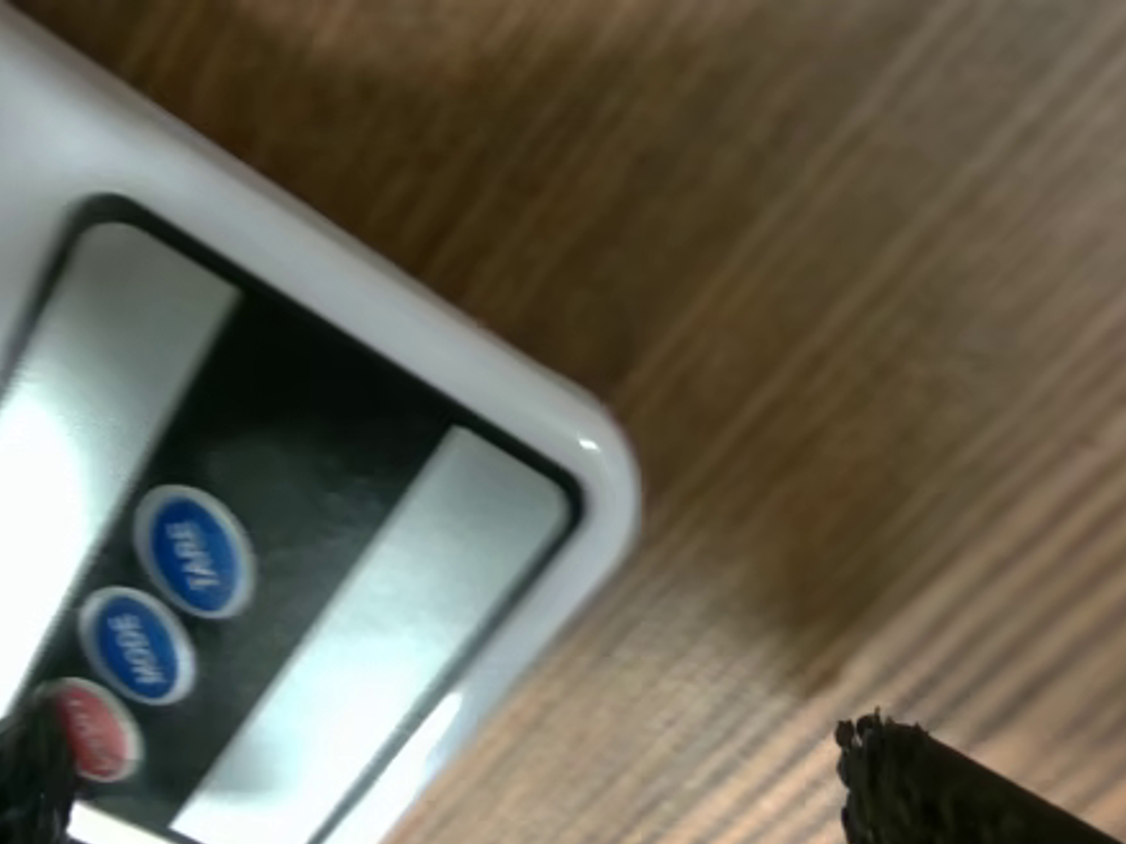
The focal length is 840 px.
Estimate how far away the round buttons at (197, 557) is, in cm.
9.2
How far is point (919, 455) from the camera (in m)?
0.095
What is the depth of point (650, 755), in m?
0.112
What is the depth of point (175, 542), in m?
0.085
